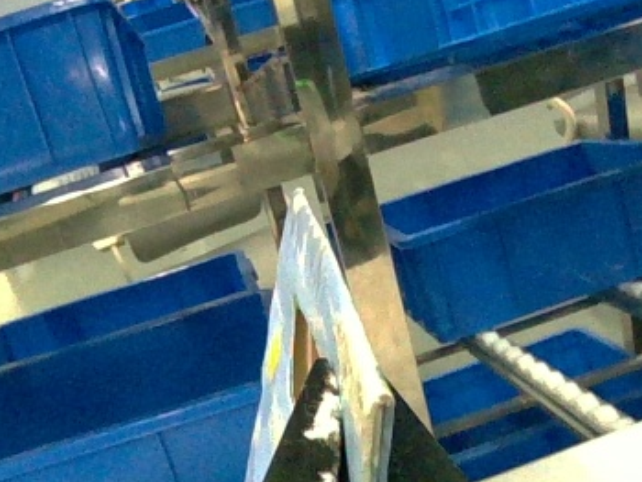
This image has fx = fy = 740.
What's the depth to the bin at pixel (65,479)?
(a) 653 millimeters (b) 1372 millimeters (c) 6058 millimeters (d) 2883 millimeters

(a)

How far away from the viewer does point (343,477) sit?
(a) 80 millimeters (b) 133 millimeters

(a)

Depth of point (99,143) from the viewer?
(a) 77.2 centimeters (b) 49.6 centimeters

(a)

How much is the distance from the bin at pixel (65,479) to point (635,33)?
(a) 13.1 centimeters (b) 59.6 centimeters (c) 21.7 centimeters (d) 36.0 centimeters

(b)

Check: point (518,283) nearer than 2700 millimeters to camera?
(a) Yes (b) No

(a)

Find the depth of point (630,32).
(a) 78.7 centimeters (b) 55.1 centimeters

(b)

